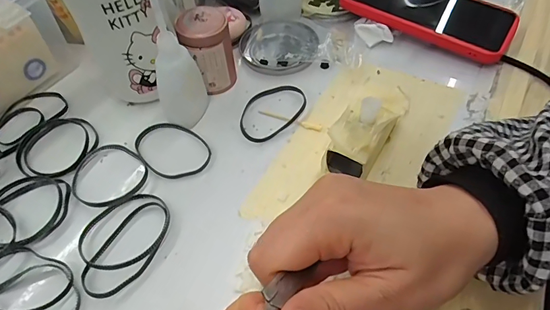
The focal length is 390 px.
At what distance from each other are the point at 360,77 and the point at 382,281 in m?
0.234

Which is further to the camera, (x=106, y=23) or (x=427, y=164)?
(x=106, y=23)

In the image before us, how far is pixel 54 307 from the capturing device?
0.803 feet

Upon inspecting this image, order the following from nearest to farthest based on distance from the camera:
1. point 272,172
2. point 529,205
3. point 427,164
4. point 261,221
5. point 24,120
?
1. point 529,205
2. point 427,164
3. point 261,221
4. point 272,172
5. point 24,120

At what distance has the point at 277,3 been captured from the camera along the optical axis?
16.12 inches

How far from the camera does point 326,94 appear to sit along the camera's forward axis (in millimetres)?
358

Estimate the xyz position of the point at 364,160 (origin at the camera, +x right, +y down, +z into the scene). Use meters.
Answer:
(0.063, 0.004, 0.272)

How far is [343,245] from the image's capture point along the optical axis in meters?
0.172

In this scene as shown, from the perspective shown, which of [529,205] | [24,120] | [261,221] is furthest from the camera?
[24,120]

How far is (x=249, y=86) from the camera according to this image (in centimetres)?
37.2

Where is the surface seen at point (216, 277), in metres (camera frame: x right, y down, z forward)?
(-0.039, 0.081, 0.259)

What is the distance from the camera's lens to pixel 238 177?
1.005 ft

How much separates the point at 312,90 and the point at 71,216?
22.5 cm

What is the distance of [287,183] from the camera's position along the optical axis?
0.299 meters

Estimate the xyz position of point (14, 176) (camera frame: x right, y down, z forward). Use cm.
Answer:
(-20.9, 1.7, 31.2)

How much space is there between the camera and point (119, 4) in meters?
0.282

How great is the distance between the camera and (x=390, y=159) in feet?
1.017

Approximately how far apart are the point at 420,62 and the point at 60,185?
349 millimetres

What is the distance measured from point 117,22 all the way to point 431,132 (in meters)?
0.264

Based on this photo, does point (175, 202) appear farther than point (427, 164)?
Yes

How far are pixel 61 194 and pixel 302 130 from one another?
196 mm

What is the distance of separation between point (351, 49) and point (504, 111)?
0.480 ft
